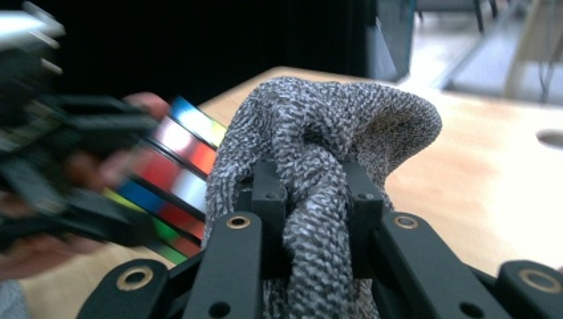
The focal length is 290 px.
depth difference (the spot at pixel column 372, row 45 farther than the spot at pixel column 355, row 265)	1.386m
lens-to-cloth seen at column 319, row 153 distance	0.084m
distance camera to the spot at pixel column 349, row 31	1.365m
